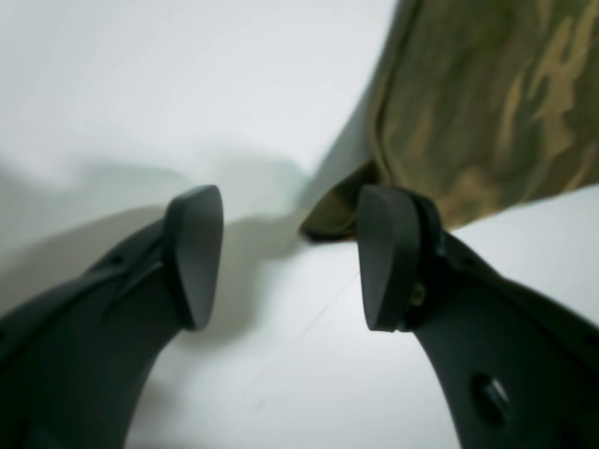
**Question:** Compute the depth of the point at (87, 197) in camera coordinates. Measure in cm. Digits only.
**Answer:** 12.9

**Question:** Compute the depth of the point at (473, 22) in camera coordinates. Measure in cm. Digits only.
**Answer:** 16.0

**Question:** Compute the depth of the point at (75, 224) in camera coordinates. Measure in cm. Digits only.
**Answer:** 12.9

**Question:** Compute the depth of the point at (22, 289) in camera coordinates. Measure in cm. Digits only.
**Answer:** 12.6

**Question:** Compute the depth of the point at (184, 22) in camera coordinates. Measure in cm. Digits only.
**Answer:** 13.2

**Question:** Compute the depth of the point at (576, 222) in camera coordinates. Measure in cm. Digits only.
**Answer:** 18.6

